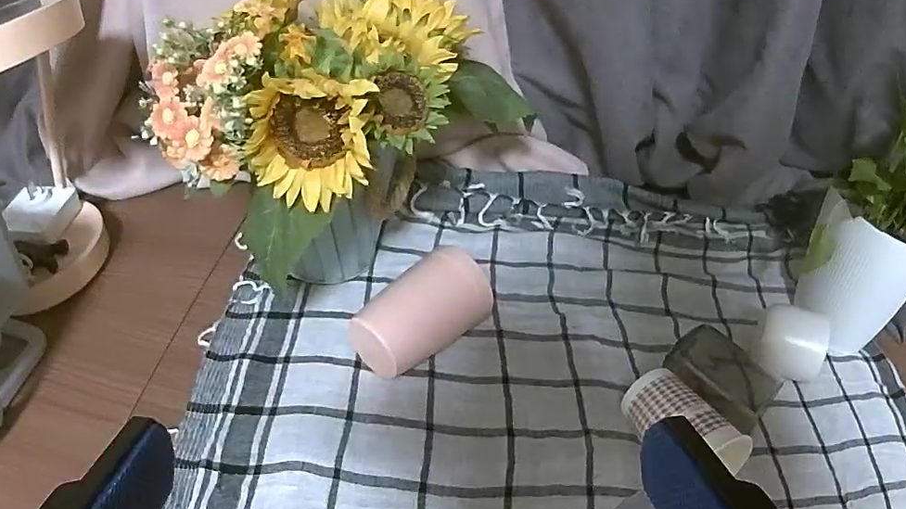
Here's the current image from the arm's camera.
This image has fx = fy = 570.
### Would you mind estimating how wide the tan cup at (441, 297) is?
Around 0.065m, I'd say.

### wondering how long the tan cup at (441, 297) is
0.113m, roughly.

